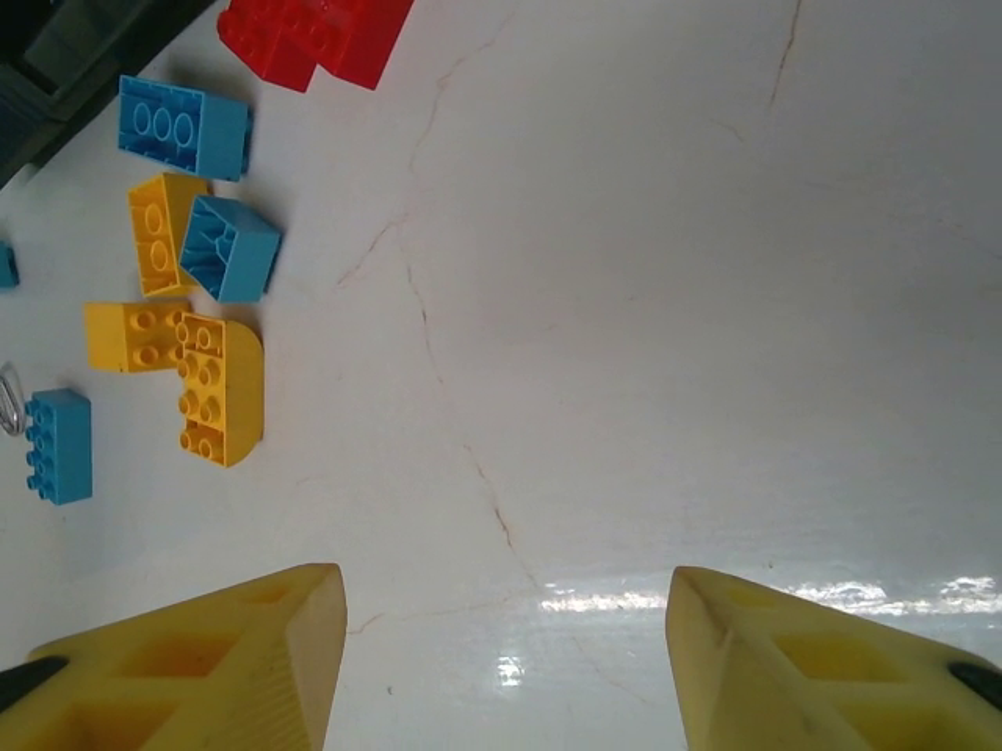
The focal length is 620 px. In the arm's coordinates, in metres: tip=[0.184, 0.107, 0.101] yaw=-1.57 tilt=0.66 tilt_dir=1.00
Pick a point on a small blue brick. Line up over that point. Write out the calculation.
Small blue brick: at (60, 465)
Spot straight below the gripper: (685, 463)
Error right in the image ~ -0.362 m
Error up in the image ~ -0.054 m
Image right, in the arm's axes = (cos(yaw), sin(yaw)) = (cos(-1.57), sin(-1.57)) = (0.001, -1.000)
Image up, in the arm's axes = (-sin(yaw), cos(yaw)) = (1.000, 0.001)
Move = error right * image right + error up * image up = -0.362 * (0.001, -1.000) + (-0.054) * (1.000, 0.001) = (-0.054, 0.362) m
Target = tip + move = (0.184, 0.107) + (-0.054, 0.362) = (0.130, 0.469) m
Length of the move = sqrt((-0.054)**2 + 0.362**2) = 0.366 m
Lined up before moving (within 0.02 m)? 0.366 >= 0.02, so no
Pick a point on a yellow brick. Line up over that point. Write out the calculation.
Yellow brick: at (130, 335)
Spot straight below the gripper: (685, 463)
Error right in the image ~ -0.239 m
Error up in the image ~ 0.028 m
Image right, in the arm's axes = (cos(yaw), sin(yaw)) = (cos(-1.57), sin(-1.57)) = (0.001, -1.000)
Image up, in the arm's axes = (-sin(yaw), cos(yaw)) = (1.000, 0.001)
Move = error right * image right + error up * image up = -0.239 * (0.001, -1.000) + 0.028 * (1.000, 0.001) = (0.028, 0.239) m
Target = tip + move = (0.184, 0.107) + (0.028, 0.239) = (0.212, 0.346) m
Length of the move = sqrt(0.028**2 + 0.239**2) = 0.241 m
Lined up before moving (within 0.02 m)? 0.241 >= 0.02, so no
